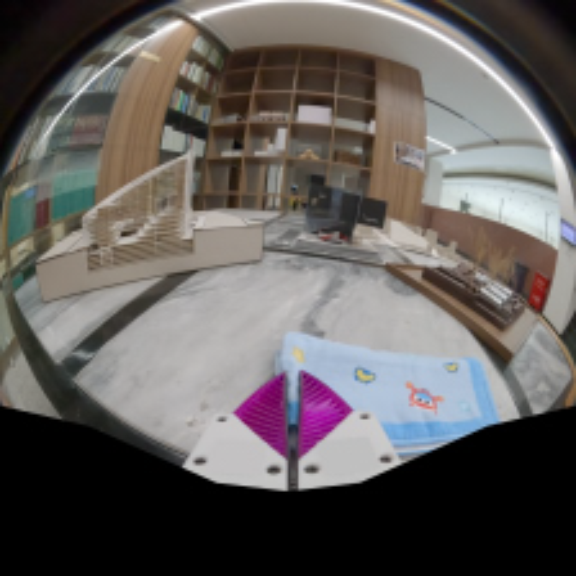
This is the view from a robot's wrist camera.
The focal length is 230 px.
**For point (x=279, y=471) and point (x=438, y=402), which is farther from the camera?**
point (x=438, y=402)

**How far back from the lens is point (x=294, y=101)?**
2.287 m

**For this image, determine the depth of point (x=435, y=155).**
5.179 m

